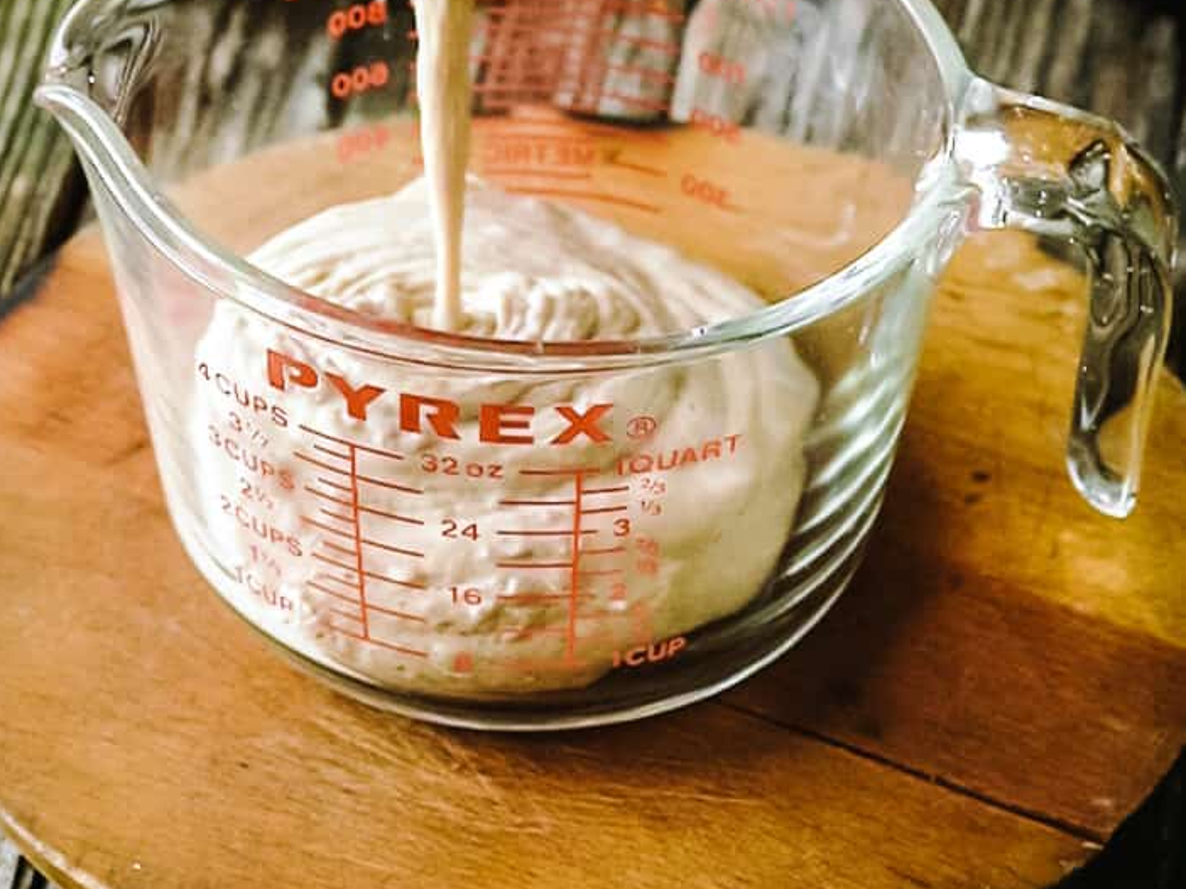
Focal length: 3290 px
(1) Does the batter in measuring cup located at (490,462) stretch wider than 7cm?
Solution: yes
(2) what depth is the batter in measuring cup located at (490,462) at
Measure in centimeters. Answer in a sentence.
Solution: It's roughly 55.6cm from the lens.
